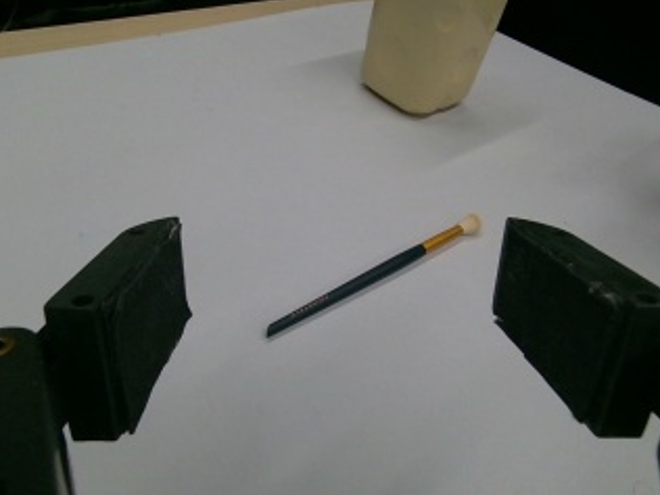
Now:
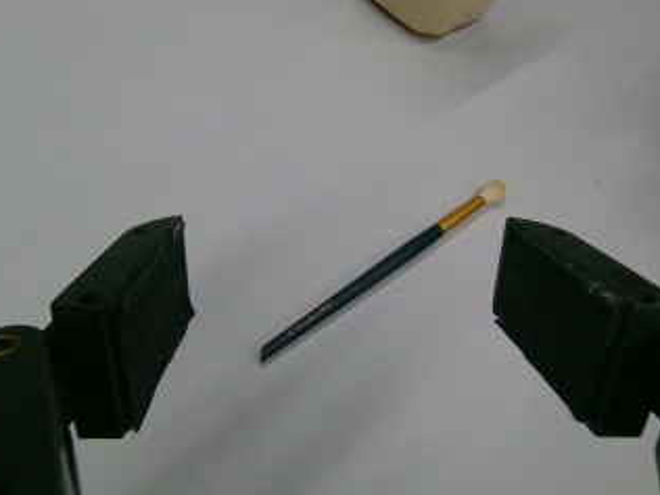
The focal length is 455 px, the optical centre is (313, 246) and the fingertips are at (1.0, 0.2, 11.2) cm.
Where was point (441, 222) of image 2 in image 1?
[425, 243]
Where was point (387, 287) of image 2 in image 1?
[377, 290]
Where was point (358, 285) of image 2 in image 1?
[353, 284]
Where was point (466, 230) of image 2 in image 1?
[446, 253]
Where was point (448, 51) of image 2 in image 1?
[433, 126]
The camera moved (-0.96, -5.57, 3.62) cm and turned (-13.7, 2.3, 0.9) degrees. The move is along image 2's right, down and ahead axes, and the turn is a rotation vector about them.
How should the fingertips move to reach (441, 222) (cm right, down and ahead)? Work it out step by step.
Same point in image 1: (425, 243)
Lens distortion: small
With the camera's turn undone = (425, 243) rotated by (13.7, -2.3, -0.9) degrees = (408, 131)
Parallax in y = 131 - 222 = -91 px
Pixels from centre = 131 - 246 = -115 px
Depth = (focal length * move down - pixels from centre * move ahead) / parallax = (455 * (-5.57) - (-115) * 3.62) / (-91) = (-2534.35 - (-416.3)) / (-91) = -2118.05 / (-91) = 23.3 cm
Right of the camera = (x - centre x) * depth / focal length = (441 - 313) * 23.3 / 455 = 6.6 cm
Down from the camera = (y - centre y) * depth / focal length = (222 - 246) * 23.3 / 455 = -1.2 cm
Offset = (right, down, depth) - fingertips = (6.6, -1.2, 23.3) - (1.0, 0.2, 11.2) = (5.6, -1.4, 12.1) cm
Between the fingers? no
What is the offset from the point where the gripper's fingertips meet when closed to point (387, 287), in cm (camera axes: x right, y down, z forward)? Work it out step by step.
Same point in image 1: (377, 290)
Lens distortion: small
With the camera's turn undone = (377, 290) rotated by (13.7, -2.3, -0.9) degrees = (359, 180)
Parallax in y = 180 - 287 = -107 px
Pixels from centre = 180 - 246 = -66 px
Depth = (focal length * move down - pixels from centre * move ahead) / parallax = (455 * (-5.57) - (-66) * 3.62) / (-107) = (-2534.35 - (-238.92)) / (-107) = -2295.43 / (-107) = 21.5 cm
Right of the camera = (x - centre x) * depth / focal length = (387 - 313) * 21.5 / 455 = 3.5 cm
Down from the camera = (y - centre y) * depth / focal length = (287 - 246) * 21.5 / 455 = 1.9 cm
Offset = (right, down, depth) - fingertips = (3.5, 1.9, 21.5) - (1.0, 0.2, 11.2) = (2.5, 1.7, 10.3) cm
Between the fingers? no
